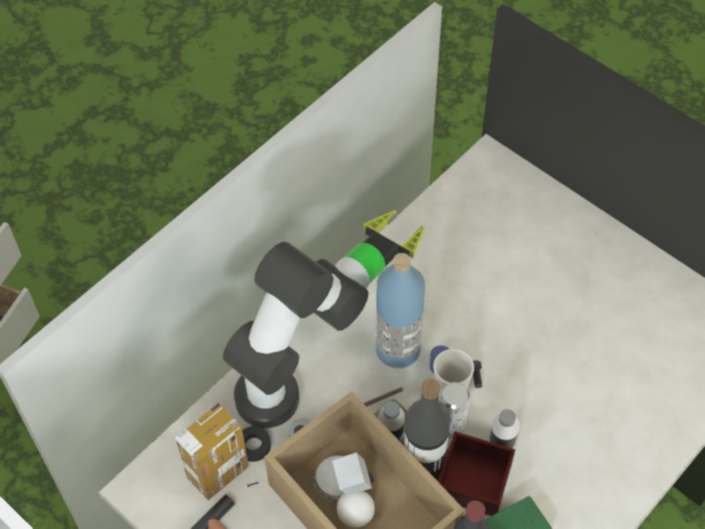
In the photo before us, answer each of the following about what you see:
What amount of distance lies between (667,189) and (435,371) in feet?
1.933

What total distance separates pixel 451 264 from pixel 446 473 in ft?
1.529

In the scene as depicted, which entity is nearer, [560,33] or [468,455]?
[468,455]

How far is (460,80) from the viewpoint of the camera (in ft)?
12.903

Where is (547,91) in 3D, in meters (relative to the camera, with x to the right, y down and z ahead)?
(0.389, -0.346, 2.473)

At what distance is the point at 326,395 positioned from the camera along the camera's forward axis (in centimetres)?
237.1

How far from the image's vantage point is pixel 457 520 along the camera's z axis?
6.817 ft

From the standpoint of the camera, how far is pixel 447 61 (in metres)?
3.979

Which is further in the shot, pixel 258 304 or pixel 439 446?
pixel 258 304

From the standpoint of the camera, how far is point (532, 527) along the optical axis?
2.181 meters

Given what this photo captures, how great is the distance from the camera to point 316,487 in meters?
2.231

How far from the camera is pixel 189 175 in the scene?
147.04 inches

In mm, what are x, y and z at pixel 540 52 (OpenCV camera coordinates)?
(366, -412, 2409)

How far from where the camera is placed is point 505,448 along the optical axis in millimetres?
2241

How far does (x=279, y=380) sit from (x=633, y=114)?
2.724 ft

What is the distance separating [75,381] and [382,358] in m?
0.581
